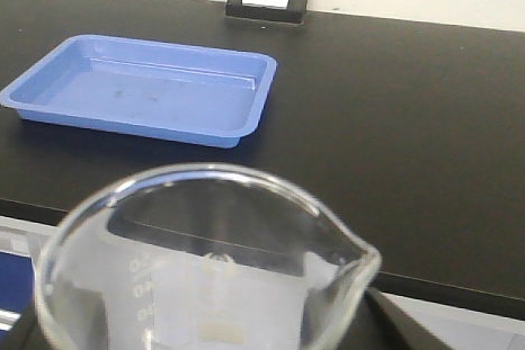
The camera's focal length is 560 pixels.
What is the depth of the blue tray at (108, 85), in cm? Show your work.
Real size ≈ 32.4 cm
Edges: (22, 75), (263, 103)
Size in pixels = √((263 − 22)² + (103 − 75)²) = 243 px
Depth = focal length × real size ÷ size in pixels = 560 × 32.4 ÷ 243 = 74.7 cm
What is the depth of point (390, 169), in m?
0.643
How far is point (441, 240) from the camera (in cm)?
54.2
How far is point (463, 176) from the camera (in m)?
0.633
